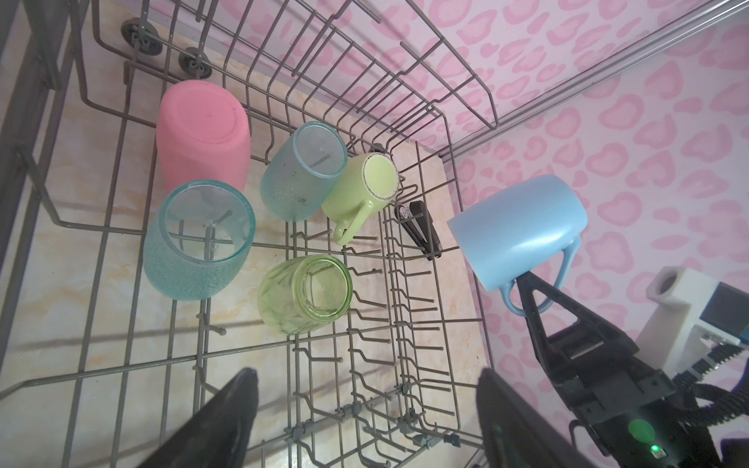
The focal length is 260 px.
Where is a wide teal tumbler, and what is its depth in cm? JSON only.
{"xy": [305, 168], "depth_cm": 24.9}
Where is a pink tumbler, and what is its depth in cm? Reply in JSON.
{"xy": [201, 125], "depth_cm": 19.7}
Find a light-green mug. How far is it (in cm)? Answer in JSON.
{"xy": [365, 189], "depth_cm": 31.0}
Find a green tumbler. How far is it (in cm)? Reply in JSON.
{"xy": [305, 291], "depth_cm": 24.3}
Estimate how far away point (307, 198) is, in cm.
28.8
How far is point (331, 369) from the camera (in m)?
0.380
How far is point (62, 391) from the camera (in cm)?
20.9
